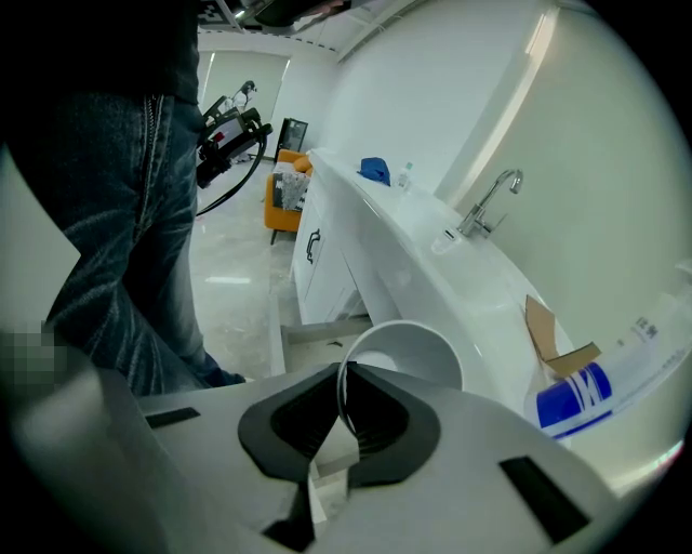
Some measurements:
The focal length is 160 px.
estimated depth of the spot at (x=424, y=173) = 65 centimeters.
estimated depth of the spot at (x=408, y=313) = 14 centimeters.
estimated depth of the spot at (x=328, y=167) = 35 centimeters.
